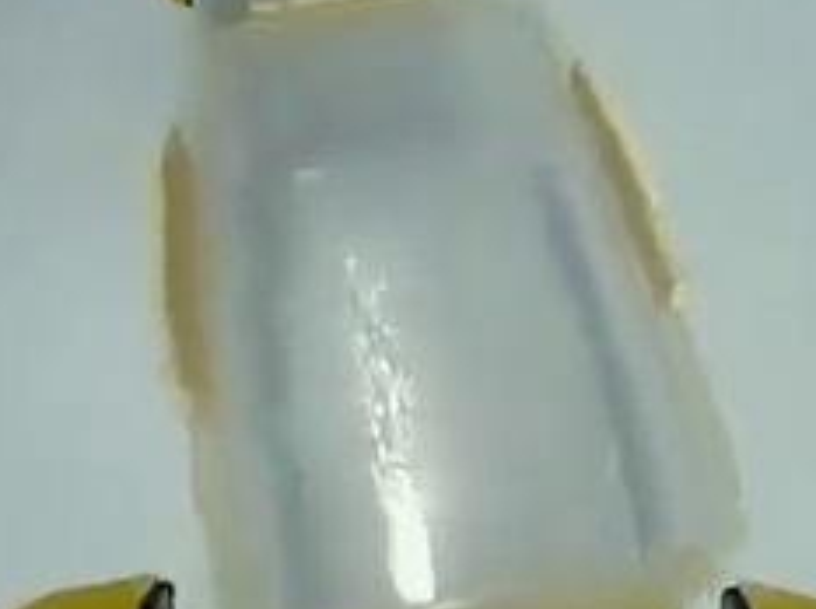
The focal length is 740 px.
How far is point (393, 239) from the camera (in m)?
0.252
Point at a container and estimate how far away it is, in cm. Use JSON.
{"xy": [464, 456], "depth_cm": 21.1}
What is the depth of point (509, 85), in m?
0.289
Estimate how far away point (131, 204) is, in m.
0.262
